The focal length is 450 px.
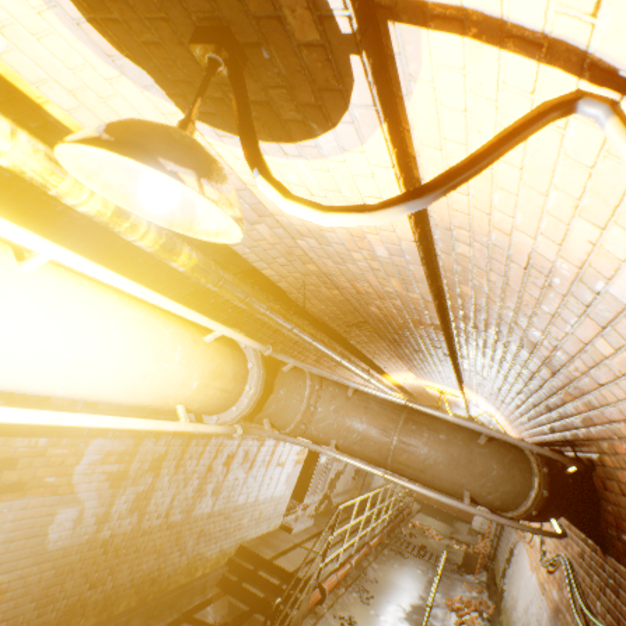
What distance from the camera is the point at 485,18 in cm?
96

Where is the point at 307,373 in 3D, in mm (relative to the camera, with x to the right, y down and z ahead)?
(-40, 437, 3229)

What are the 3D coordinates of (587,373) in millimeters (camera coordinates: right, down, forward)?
(1403, 310, 2295)

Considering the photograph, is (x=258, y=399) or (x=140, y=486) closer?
(x=258, y=399)

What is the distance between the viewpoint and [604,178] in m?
1.11

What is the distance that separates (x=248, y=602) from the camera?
6.92m

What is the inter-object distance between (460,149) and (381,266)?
1.24 metres

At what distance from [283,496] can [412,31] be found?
359 inches

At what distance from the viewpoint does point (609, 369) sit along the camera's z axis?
1990mm

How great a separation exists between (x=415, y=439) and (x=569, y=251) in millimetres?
1819

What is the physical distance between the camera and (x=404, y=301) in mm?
3268

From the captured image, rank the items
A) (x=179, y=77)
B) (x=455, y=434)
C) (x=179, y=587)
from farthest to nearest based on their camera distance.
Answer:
(x=179, y=587) → (x=455, y=434) → (x=179, y=77)

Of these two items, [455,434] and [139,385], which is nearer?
[139,385]

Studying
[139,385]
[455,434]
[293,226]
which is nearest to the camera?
[139,385]

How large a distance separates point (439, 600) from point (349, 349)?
27.3 ft

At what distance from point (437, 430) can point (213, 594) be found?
18.7 feet

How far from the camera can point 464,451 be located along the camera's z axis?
2915 millimetres

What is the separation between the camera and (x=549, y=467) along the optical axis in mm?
3098

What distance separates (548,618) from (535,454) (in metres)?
4.30

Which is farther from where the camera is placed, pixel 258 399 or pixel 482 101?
pixel 258 399

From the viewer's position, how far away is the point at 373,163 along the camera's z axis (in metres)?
1.58

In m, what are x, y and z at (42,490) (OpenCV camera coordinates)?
(-2.31, 1.52, 3.81)

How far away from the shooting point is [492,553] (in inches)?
552
